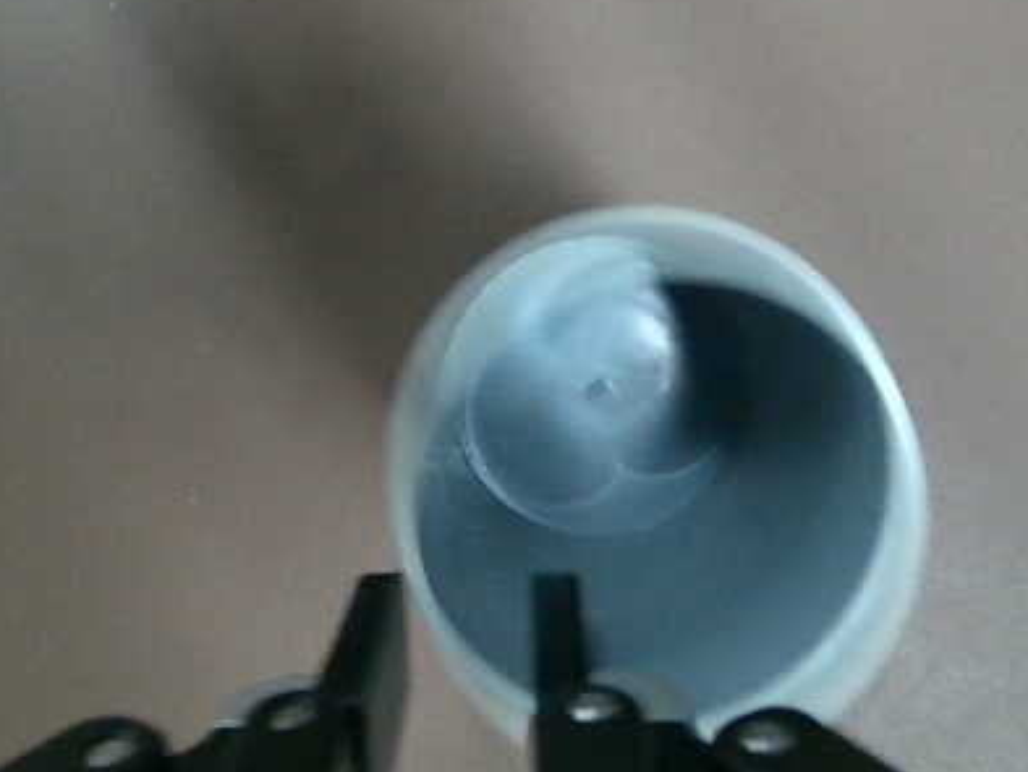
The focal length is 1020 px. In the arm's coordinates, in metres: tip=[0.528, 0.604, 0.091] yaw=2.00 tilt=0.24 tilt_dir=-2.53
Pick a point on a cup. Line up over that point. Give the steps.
Cup: pixel (738, 488)
Spot straight below the gripper: (471, 619)
Gap right in the picture ≈ 0.054 m
Gap up in the picture ≈ 0.015 m
Picture right, in the arm's axes = (cos(yaw), sin(yaw)) = (cos(2.00), sin(2.00)) = (-0.416, 0.909)
Picture up, in the arm's axes = (-sin(yaw), cos(yaw)) = (-0.909, -0.416)
Move = gap right · picture right + gap up · picture up = 0.054 · (-0.416, 0.909) + 0.015 · (-0.909, -0.416) = (-0.036, 0.043) m
Target = tip + move = (0.528, 0.604) + (-0.036, 0.043) = (0.492, 0.647) m
Distance to move = √((-0.036)² + 0.043²) = 0.056 m
Lined up already (within 0.02 m)? 0.056 ≥ 0.02, so no
